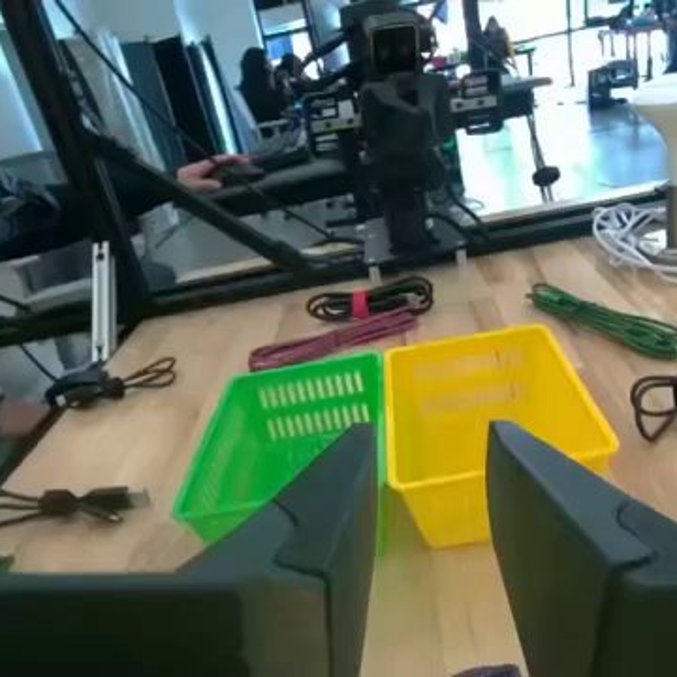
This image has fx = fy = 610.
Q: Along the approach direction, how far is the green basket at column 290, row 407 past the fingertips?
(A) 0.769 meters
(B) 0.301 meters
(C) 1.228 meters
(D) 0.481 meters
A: B
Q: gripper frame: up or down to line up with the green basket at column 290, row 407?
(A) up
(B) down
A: B
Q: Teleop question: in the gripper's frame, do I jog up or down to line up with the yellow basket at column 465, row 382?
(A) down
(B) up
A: A
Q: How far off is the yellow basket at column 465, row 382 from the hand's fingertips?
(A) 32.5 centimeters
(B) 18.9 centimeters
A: A
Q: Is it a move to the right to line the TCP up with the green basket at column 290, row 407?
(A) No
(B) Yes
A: A
